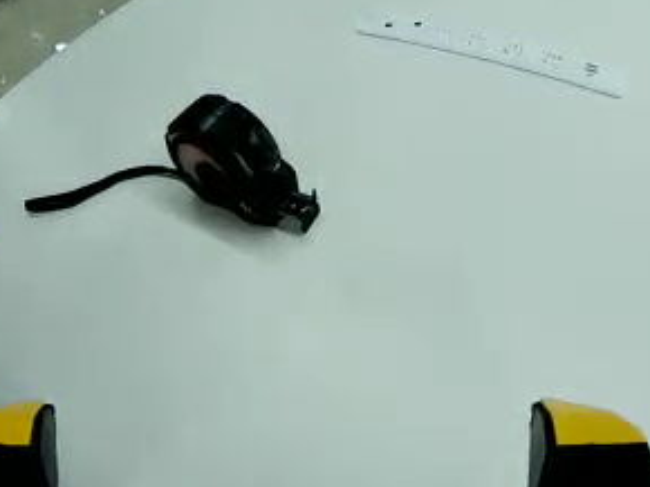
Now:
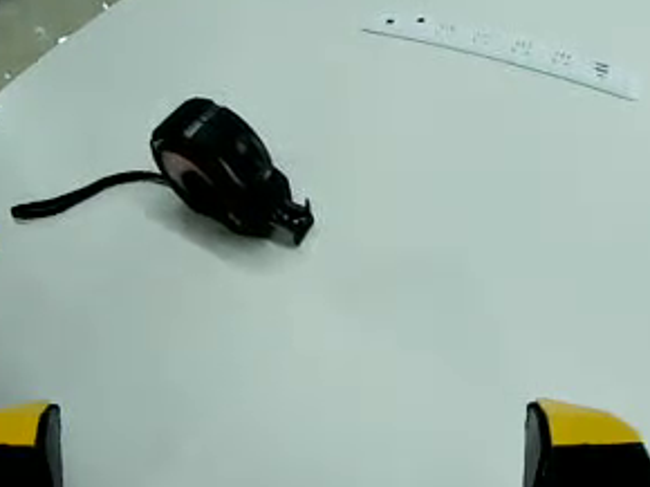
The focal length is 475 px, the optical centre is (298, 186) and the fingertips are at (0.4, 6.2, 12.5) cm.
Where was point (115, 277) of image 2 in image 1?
[127, 266]
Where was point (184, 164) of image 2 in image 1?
[199, 156]
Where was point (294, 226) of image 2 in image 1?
[301, 214]
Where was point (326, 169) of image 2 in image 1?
[330, 168]
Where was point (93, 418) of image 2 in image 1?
[88, 413]
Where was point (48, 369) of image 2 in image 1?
[48, 363]
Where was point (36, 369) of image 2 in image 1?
[38, 363]
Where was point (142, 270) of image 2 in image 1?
[154, 260]
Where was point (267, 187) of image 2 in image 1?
[276, 178]
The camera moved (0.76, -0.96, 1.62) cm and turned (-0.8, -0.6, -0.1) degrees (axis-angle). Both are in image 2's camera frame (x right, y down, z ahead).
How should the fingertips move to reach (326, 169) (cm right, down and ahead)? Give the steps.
Same point in image 1: (330, 168)
Lens distortion: small
Corrected for the turn = (330, 168) rotated by (0.8, 0.6, 0.1) degrees = (335, 161)
Parallax in x = 335 − 326 = 9 px, too small to triangulate
Depth by eye ≈ 36.0 cm
Right of the camera = (x − centre x) × depth / focal length = (326 − 298) × 36.0 / 475 = 2.1 cm
Down from the camera = (y − centre y) × depth / focal length = (169 − 186) × 36.0 / 475 = -1.3 cm
From the fingertips = (right, down, depth) − fingertips = (2.1, -1.3, 36.0) − (0.4, 6.2, 12.5) = (1.7, -7.5, 23.5) cm
Between the fingers? no
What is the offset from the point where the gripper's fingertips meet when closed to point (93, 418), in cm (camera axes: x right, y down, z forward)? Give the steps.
Same point in image 1: (88, 413)
Lens distortion: too large to triangulate
Depth by eye ≈ 25.3 cm
Right of the camera ≈ -12.9 cm
Down from the camera ≈ 14.5 cm
From the fingertips = (right, down, depth) − fingertips = (-12.9, 14.5, 25.3) − (0.4, 6.2, 12.5) = (-13.3, 8.3, 12.8) cm
Between the fingers? no
